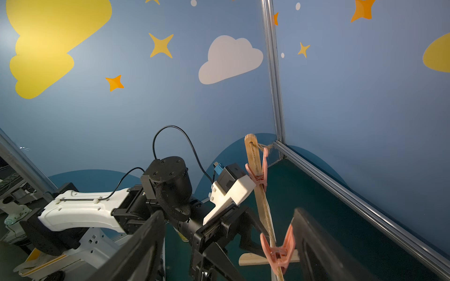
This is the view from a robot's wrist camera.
Hey, is the pink clothespin located at (260,179) within 0.075 metres of your fingertips right now? No
